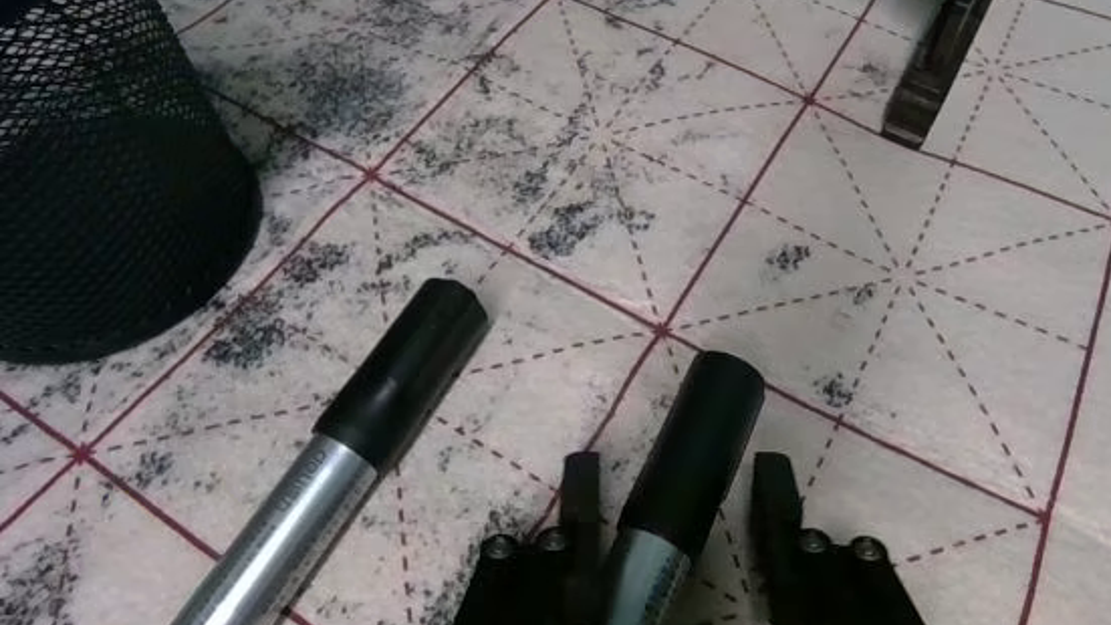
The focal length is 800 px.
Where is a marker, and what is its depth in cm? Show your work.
Pixel: (388, 402)
Edge pixels: (273, 491), (336, 538)
Size in pixels = sqrt((336 - 273)^2 + (538 - 491)^2) = 79 px
Actual size ≈ 1.7 cm
Depth = focal length * actual size / size in pixels = 800 * 1.7 / 79 = 17.2 cm
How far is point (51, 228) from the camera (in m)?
0.17
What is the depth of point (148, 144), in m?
0.18
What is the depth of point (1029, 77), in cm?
27.2
